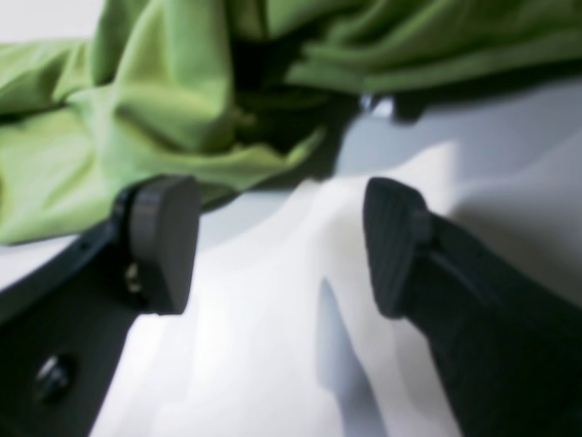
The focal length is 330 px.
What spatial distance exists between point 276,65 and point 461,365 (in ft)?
0.456

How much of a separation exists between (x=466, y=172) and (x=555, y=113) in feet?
0.159

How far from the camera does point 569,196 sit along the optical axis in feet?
0.479

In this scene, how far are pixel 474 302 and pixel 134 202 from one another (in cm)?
7.6

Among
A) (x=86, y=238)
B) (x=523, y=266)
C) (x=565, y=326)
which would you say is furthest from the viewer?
(x=523, y=266)

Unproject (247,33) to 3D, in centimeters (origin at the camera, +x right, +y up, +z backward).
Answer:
(-1.8, 7.7, -13.8)

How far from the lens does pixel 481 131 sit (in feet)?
0.536

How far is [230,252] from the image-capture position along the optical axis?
0.577ft

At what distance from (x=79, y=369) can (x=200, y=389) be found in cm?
10.6

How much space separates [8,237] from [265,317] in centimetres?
17.0

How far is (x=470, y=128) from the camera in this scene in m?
0.165

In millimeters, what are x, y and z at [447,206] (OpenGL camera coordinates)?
(72, 5, -157)

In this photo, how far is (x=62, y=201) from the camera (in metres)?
0.187

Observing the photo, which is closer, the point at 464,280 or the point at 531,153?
the point at 464,280

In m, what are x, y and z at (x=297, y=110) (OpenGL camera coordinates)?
(0.003, 0.059, -0.181)

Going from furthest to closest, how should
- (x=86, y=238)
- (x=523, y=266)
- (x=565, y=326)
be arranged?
(x=523, y=266) > (x=86, y=238) > (x=565, y=326)

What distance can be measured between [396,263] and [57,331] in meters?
0.074

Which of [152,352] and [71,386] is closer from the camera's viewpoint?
[71,386]

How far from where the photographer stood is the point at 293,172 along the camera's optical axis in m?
0.181

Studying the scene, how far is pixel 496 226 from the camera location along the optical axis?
149 millimetres

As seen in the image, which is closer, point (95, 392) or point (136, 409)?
point (95, 392)

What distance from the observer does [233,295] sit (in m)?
0.168

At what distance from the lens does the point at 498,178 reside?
155 millimetres
